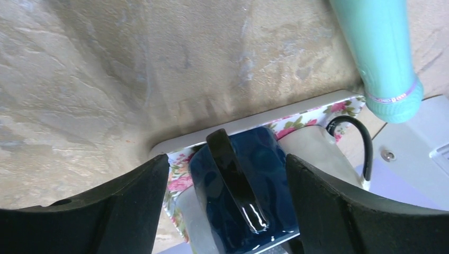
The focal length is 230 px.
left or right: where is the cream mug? Right
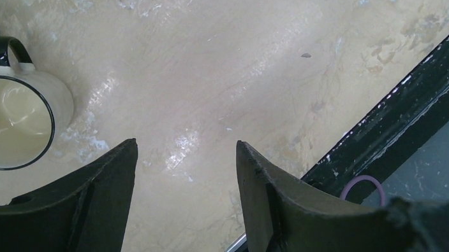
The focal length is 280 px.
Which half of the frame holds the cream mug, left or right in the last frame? Left
